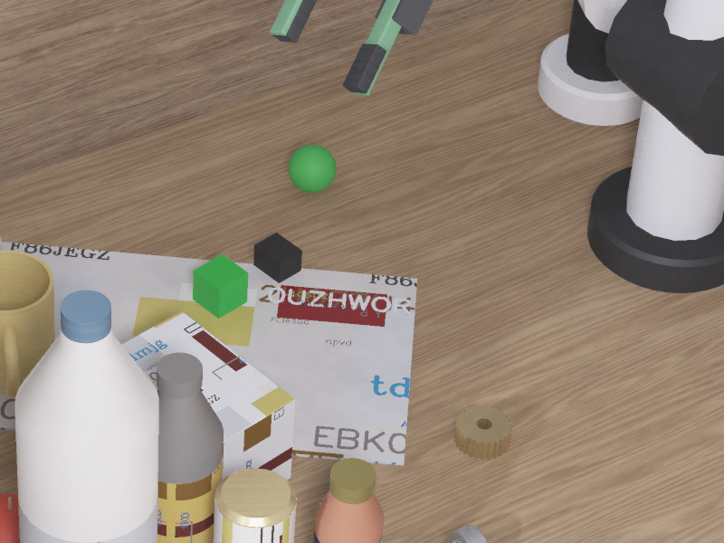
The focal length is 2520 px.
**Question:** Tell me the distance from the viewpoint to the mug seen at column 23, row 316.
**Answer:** 1.83 meters.

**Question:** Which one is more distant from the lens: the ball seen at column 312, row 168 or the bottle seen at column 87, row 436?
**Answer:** The ball.

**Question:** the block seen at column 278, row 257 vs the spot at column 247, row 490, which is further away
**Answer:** The block seen at column 278, row 257.

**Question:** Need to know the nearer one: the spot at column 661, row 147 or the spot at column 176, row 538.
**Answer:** The spot at column 176, row 538.

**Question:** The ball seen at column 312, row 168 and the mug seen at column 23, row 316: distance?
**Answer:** 0.33 meters.

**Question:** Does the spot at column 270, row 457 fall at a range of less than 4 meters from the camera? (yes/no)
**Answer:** Yes.

